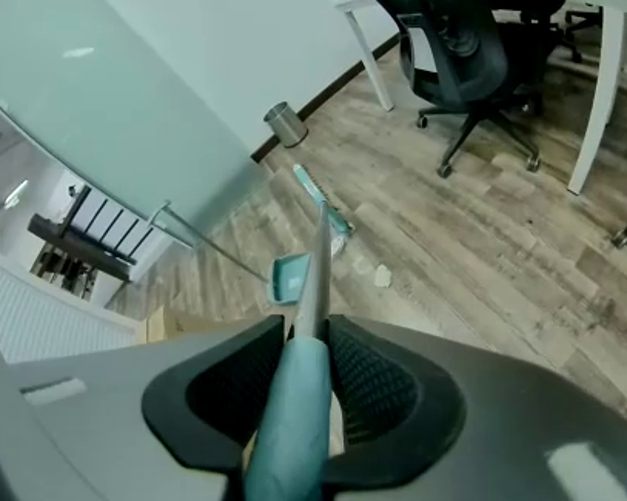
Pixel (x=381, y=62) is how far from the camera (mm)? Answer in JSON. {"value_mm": 1612}
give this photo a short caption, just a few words gripper sweeping an office floor
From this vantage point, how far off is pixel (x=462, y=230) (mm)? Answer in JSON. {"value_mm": 818}
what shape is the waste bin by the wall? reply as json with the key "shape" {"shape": "cylinder"}
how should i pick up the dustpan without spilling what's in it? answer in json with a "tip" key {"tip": "lift it by its long handle and keep the pan tilted back so the open edge stays up"}
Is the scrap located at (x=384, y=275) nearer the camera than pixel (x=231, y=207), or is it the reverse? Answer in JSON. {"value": "scrap located at (x=384, y=275)"}
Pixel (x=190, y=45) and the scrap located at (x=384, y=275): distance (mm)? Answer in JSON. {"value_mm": 1860}
